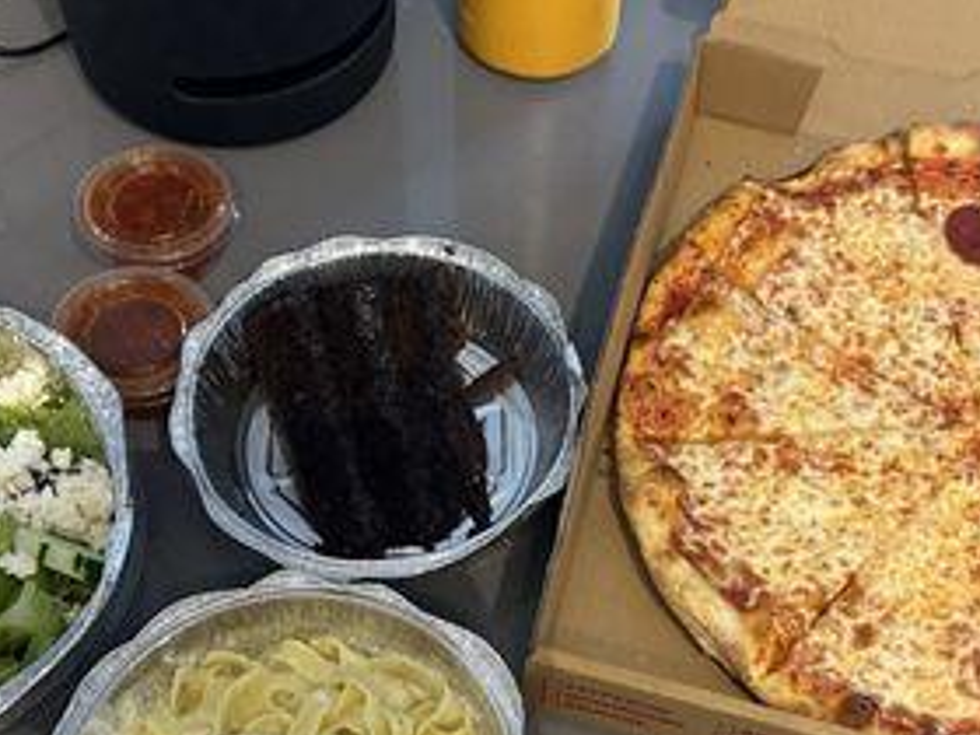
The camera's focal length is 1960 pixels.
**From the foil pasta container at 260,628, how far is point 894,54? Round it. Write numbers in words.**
forty-five centimetres

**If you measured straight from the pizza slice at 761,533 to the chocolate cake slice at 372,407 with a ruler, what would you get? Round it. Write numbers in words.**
eighteen centimetres

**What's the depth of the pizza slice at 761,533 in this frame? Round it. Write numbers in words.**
eighty-eight centimetres

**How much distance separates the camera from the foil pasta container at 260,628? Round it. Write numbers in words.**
eighty centimetres

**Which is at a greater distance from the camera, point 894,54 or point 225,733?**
point 894,54

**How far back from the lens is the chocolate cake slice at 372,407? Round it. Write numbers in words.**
eighty-five centimetres

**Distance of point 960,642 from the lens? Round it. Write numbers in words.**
eighty-six centimetres

